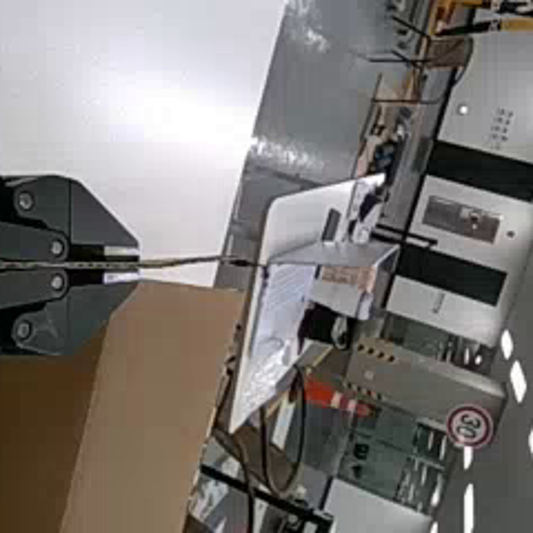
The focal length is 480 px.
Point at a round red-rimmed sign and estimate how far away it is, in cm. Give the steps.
Pixel: (469, 423)
Edges: (447, 426), (491, 426)
Span in pixels = 491 − 447 = 44 px
Actual span ≈ 43.1 cm
Depth = focal length × actual span / span in pixels = 480 × 43.1 / 44 = 470.2 cm
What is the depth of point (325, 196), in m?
1.341
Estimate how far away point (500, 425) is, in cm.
759.7
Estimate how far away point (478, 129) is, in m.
10.220
